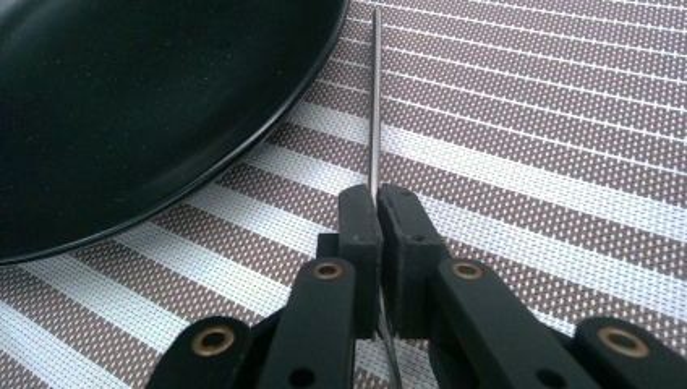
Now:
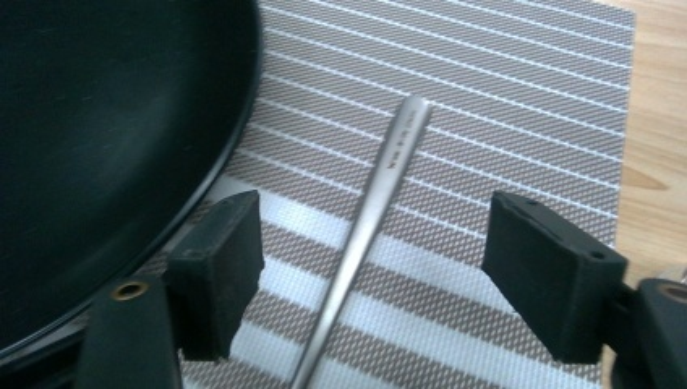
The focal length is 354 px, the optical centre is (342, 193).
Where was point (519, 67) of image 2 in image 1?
out of view
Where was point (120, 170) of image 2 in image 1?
[219, 96]
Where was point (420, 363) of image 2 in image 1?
[522, 271]
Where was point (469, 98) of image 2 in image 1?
[558, 22]
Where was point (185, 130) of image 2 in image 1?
[277, 58]
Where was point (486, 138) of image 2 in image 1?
[582, 57]
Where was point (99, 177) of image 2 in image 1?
[201, 102]
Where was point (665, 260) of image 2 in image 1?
out of view
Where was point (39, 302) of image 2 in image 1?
[156, 190]
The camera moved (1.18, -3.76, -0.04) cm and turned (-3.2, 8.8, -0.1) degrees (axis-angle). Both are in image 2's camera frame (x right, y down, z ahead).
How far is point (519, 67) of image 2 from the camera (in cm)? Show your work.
Match in image 1: out of view, so can't triangulate
Depth by eye ≈ 15.9 cm
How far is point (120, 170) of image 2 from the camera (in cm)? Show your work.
Match in image 1: (219, 96)
Lens distortion: small
Corrected for the turn = (219, 96) rotated by (3.2, -8.8, 0.1) degrees = (151, 66)
Shift in y = 66 - 170 = -104 px
Pixels from centre = 66 - 193 = -127 px
Depth = (focal length × move down - pixels from centre × move ahead) / shift = (354 × (-3.76) - (-127) × (-0.04)) / (-104) = (-1331.04 - 5.08) / (-104) = -1336.12 / (-104) = 12.8 cm
